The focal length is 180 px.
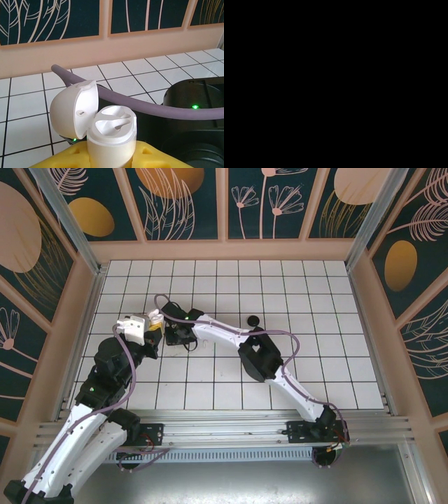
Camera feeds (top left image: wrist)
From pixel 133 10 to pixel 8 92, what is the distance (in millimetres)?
481

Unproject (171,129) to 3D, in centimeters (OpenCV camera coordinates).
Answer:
(4.5, 3.5, 14.1)

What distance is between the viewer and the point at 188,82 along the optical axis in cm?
17.8

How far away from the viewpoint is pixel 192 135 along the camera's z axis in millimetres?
131

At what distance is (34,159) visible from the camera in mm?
370

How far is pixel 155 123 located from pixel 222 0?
0.79 metres

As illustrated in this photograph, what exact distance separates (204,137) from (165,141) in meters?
0.03

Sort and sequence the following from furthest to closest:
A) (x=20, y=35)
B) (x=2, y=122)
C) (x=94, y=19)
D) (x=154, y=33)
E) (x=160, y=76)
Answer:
(x=154, y=33)
(x=160, y=76)
(x=94, y=19)
(x=20, y=35)
(x=2, y=122)

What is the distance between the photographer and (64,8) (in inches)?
21.26

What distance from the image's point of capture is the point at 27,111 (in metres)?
0.48

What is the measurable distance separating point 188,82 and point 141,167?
13.3cm

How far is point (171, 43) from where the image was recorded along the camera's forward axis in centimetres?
77.6

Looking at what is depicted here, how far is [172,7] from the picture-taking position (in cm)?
67.8

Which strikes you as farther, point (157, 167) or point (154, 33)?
point (154, 33)

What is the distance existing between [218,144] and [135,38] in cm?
60.5

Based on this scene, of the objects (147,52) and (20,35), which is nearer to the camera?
(20,35)

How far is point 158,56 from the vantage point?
787 millimetres

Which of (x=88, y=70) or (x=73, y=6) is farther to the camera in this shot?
(x=88, y=70)

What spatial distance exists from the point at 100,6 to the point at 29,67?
0.30 metres

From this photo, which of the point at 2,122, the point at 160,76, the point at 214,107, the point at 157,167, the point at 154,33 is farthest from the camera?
the point at 154,33

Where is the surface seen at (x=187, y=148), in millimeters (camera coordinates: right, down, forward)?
(55, 47, 134)

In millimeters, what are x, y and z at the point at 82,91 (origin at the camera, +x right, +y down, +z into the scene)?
(-15, 4, 91)

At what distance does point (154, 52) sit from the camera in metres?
0.77
